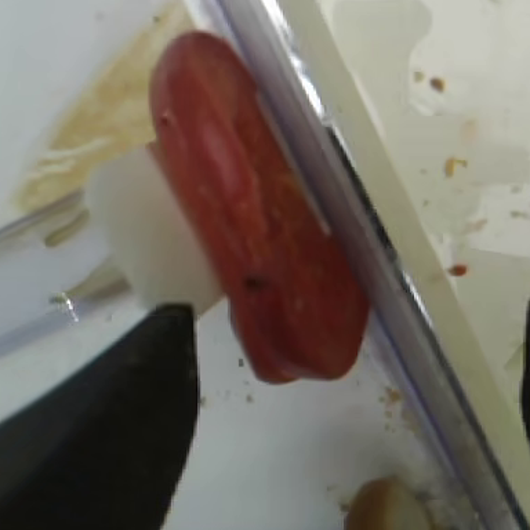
the tomato slices located at <257, 213> major axis length ... 0.086 m
gripper opening for the tomato slices located at <257, 213> ... 0.027 m
